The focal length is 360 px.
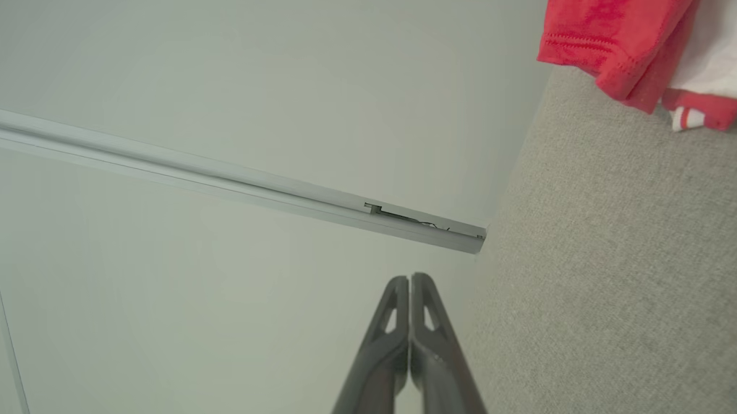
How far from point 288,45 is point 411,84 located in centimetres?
21.5

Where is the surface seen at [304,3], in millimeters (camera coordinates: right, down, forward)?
(-100, -324, 623)

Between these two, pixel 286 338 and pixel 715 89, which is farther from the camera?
pixel 286 338

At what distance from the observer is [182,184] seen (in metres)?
0.724

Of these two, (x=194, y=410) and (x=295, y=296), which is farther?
(x=194, y=410)

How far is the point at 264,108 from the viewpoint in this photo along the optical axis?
2.211 ft

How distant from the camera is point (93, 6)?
638mm

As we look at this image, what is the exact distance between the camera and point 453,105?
2.126ft

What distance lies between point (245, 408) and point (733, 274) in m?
1.015

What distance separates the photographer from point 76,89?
679 millimetres

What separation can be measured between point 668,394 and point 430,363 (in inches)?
5.05

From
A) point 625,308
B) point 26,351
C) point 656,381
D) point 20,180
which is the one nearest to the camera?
point 656,381

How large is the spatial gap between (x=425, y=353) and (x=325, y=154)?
63.9cm

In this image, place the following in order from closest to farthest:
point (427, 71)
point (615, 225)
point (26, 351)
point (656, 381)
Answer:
point (656, 381) → point (615, 225) → point (427, 71) → point (26, 351)

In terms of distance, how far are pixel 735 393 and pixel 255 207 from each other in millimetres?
721

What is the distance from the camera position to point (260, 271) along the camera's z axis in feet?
2.522

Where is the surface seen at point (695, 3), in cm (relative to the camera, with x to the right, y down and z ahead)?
(14.8, -9.4, 15.3)

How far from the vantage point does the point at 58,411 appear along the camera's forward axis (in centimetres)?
91.3

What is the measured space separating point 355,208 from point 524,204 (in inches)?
17.44

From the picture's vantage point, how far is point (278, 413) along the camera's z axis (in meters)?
0.879

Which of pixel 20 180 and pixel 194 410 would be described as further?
pixel 194 410

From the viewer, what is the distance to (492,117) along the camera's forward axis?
25.47 inches

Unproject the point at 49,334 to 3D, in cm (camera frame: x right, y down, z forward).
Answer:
(-73.7, 29.4, 83.9)
